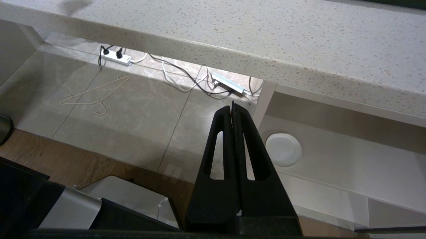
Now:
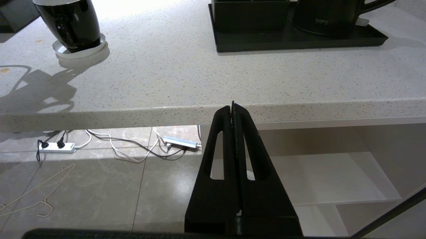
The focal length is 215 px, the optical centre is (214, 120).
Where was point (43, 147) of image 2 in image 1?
[104, 53]
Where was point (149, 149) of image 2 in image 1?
[197, 82]
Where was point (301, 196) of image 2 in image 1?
[339, 179]
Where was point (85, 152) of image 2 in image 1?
[138, 68]
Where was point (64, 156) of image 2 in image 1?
[120, 67]
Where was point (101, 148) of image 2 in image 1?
[152, 68]
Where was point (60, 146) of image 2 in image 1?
[118, 57]
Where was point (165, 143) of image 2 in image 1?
[213, 80]
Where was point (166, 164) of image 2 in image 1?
[209, 101]
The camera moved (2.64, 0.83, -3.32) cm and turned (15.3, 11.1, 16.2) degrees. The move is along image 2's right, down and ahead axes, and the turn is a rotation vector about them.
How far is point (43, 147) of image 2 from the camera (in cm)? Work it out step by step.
Match in image 1: (104, 53)
Lens distortion: small
Corrected for the turn = (104, 53) rotated by (-15.3, -11.1, -16.2) degrees = (41, 150)
Shift in y = 150 - 147 = 3 px, too small to triangulate
Estimated depth ≈ 136.5 cm
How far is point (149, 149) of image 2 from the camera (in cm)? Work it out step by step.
Match in image 1: (197, 82)
Lens distortion: small
Corrected for the turn = (197, 82) rotated by (-15.3, -11.1, -16.2) degrees = (152, 151)
Shift in x = 152 - 149 = 3 px, too small to triangulate
Estimated depth ≈ 136.0 cm
